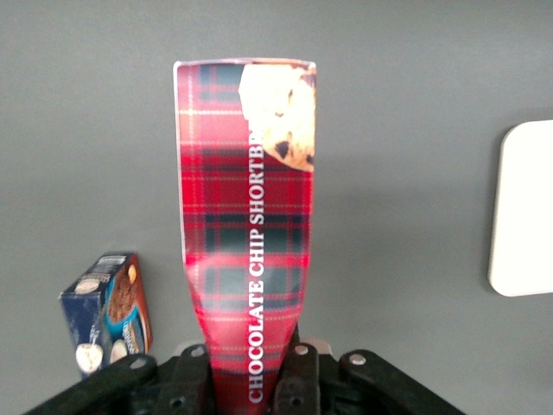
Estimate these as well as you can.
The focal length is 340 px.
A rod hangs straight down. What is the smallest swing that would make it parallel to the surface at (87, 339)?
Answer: 87 deg
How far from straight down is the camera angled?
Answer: 15 deg
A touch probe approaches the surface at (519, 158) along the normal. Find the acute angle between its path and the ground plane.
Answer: 89 deg
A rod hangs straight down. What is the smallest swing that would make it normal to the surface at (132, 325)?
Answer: 82 deg
